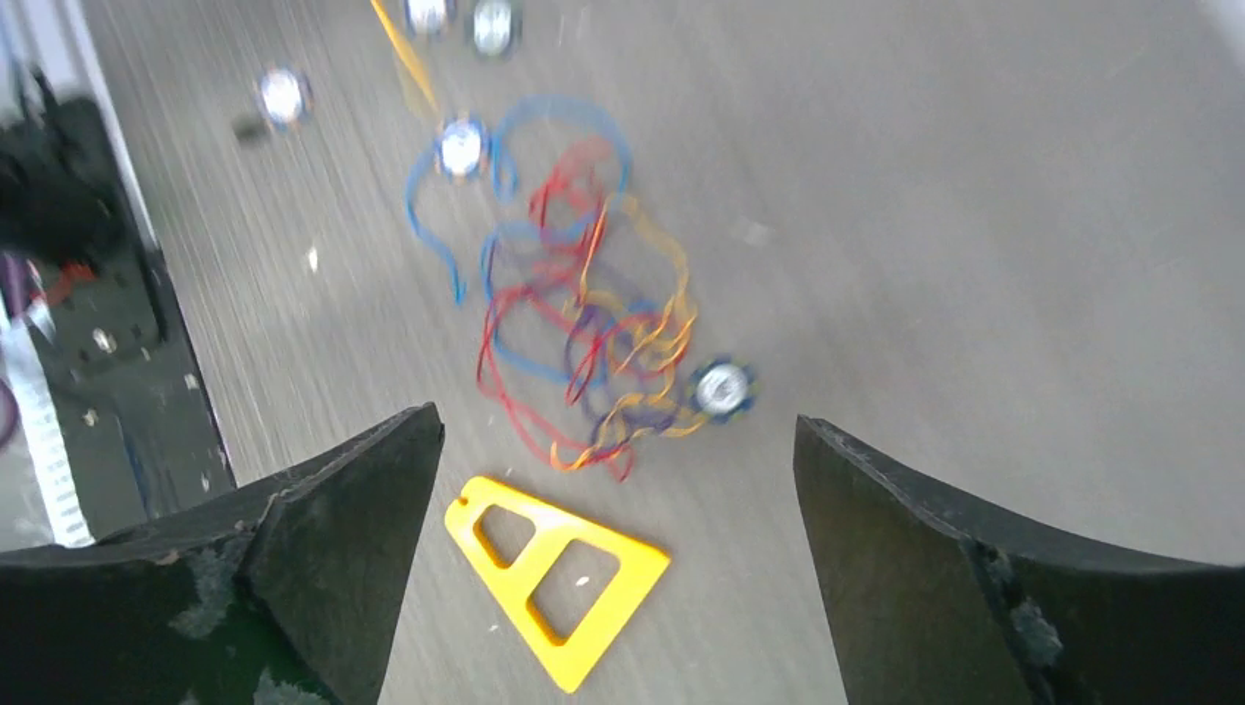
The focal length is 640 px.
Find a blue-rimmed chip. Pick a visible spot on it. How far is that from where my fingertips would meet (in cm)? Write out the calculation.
Where the fingertips would meet: at (613, 426), depth ≈ 14.9 cm
Blue-rimmed chip: at (724, 378), depth ≈ 39.8 cm
Ahead = object depth - fingertip depth = 39.8 - 14.9 = 24.9 cm
Right of the fingertips ≈ 6.5 cm
Down from the fingertips ≈ -0.2 cm
Total distance = √(ahead² + right² + down²) = √(24.9² + 6.5² + (-0.2)²) = 25.7 cm
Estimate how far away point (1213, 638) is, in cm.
4.8
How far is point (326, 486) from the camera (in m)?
0.096
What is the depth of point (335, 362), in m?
0.421
